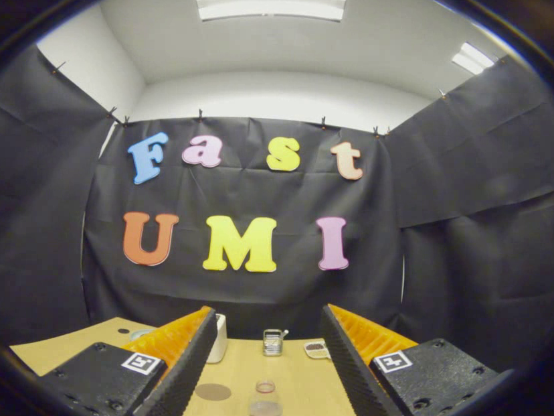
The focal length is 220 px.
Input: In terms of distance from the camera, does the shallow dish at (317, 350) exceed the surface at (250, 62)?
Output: no
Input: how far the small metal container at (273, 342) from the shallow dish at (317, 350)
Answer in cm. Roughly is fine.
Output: Roughly 18 centimeters in a straight line.
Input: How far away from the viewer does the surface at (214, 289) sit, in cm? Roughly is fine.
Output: About 90 centimeters from the camera.
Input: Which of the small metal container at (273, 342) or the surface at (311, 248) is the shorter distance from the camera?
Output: The small metal container at (273, 342) is closer to the camera.
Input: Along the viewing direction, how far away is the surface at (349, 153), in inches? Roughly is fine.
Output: 50 inches.
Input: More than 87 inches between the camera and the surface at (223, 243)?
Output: no
